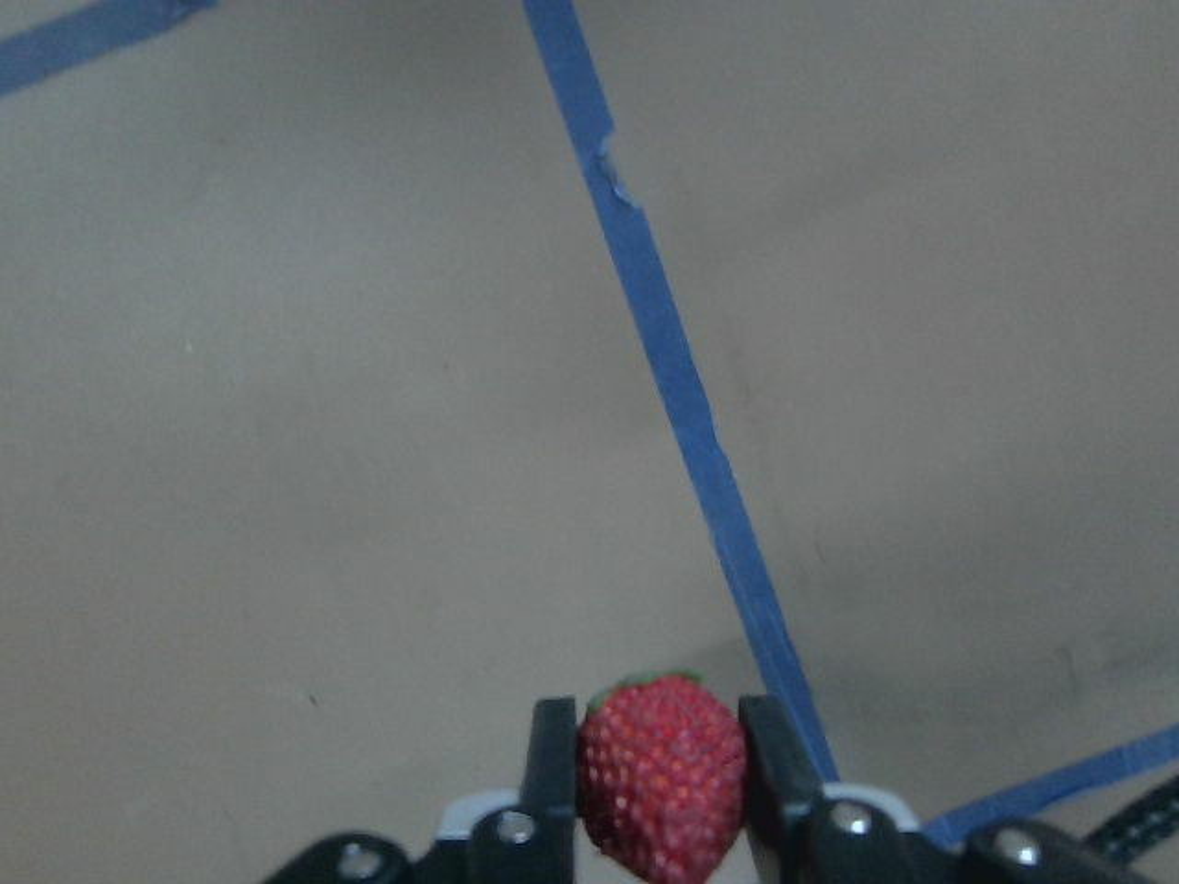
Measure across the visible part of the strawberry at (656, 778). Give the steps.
Real size ≈ 2.6 cm
Endpoints: (579, 778), (743, 778)
Size in pixels = 743 - 579 = 164 px
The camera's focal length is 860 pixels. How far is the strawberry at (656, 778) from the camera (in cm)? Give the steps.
Depth = focal length * real size / size in pixels = 860 * 2.6 / 164 = 13.6 cm
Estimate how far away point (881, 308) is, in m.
0.20
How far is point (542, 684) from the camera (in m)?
0.21
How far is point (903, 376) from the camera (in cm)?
20.0
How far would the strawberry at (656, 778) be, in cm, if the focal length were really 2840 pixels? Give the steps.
Depth = focal length * real size / size in pixels = 2840 * 2.6 / 164 = 45.0 cm
